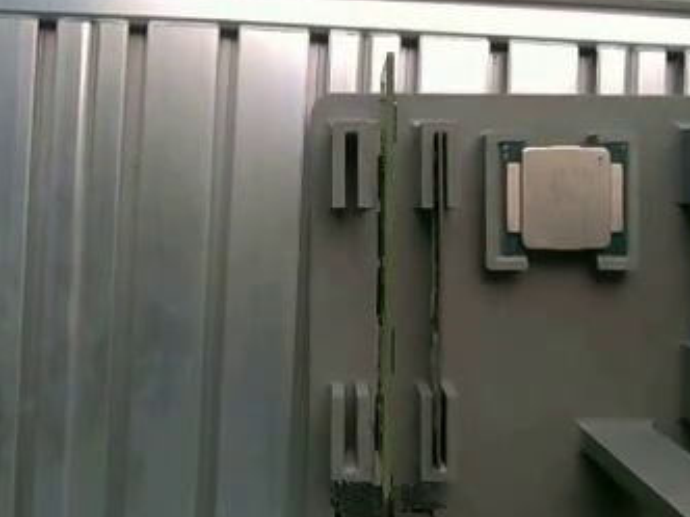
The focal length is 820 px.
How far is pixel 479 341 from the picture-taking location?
354mm

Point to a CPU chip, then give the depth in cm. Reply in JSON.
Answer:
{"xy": [562, 198], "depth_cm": 33.9}

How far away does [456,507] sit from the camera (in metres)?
0.36

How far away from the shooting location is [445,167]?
1.080 ft

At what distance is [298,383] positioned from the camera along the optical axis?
36.2 centimetres

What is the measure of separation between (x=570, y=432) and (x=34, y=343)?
0.773 feet

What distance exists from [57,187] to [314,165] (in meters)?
0.11

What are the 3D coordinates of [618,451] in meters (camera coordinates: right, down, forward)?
(0.107, 0.075, 0.325)

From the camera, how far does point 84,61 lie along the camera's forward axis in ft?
1.16

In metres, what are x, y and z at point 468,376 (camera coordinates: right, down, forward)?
(0.053, 0.050, 0.355)

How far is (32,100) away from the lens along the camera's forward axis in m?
0.35

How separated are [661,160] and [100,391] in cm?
26.4

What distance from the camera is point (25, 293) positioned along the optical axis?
1.175ft

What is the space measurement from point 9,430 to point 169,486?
0.242 feet

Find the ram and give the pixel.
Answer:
(385, 289)

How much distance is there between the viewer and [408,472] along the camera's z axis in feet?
1.16

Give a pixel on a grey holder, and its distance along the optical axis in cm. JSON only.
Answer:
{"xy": [514, 395], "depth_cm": 35.6}

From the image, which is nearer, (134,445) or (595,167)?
(595,167)

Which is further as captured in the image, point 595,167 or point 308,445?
point 308,445
